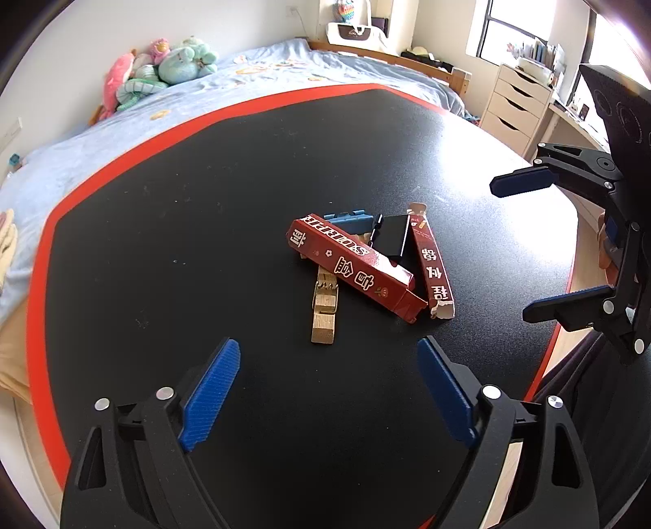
Input: How much distance separates the camera from point (215,289) in centimeters?
Output: 14.8 centimeters.
Input: Taking depth into account, what's the distance between point (456,396) and point (315,79) in centimeters?
Output: 89.9 centimeters.
Input: Which is nearer to the camera, would you say: point (315,79) or point (456,396)?
Output: Point (456,396).
Input: How far from the camera would you say point (426,394) is in centimeters?
Output: 12.0 centimeters.
Input: How far away from the viewer does point (511,105) sit in centimeters?
Output: 87.6 centimeters.
Input: Depth-wise, which is further back, point (336,307) or point (374,151)?
Output: Point (374,151).
